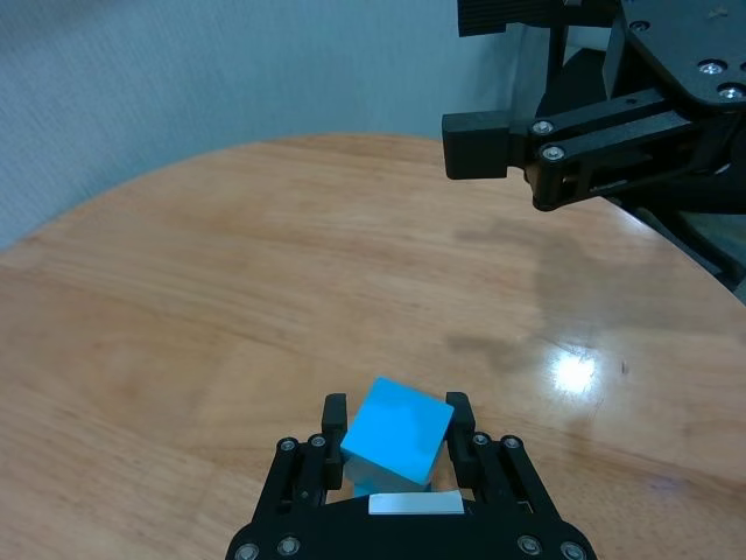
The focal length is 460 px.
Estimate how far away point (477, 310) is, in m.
0.288
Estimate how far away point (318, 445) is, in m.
0.145
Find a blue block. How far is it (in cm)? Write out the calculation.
Position in the image: (392, 442)
Opposite edges: (350, 427), (437, 456)
Apparent size = sqrt((437 - 350)**2 + (456 - 427)**2) = 92 px
Physical size ~ 2.8 cm
Depth = focal length * physical size / apparent size = 460 * 2.8 / 92 = 14.0 cm
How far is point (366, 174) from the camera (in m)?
0.382
